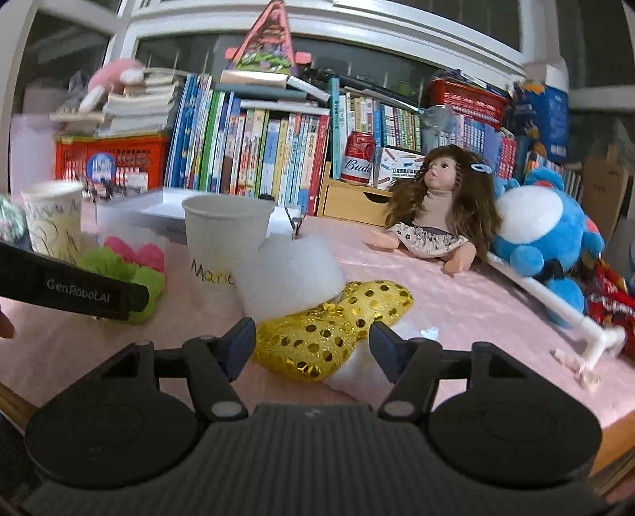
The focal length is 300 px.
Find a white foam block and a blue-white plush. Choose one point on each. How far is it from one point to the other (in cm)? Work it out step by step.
White foam block: pixel (289, 276), depth ≈ 18.7 cm
Blue-white plush: pixel (545, 226), depth ≈ 33.8 cm
Difference across the image ≈ 36.3 cm
Depth difference = 33.8 - 18.7 = 15.1 cm
Distance = √(difference across the image² + depth difference²) = √(36.3² + 15.1²) = 39.3 cm
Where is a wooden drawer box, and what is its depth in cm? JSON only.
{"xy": [364, 205], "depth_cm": 64.3}
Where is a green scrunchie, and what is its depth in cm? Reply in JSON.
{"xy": [104, 262], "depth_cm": 19.0}
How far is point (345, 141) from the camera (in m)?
0.663
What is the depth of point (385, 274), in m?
0.390
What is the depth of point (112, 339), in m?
0.171
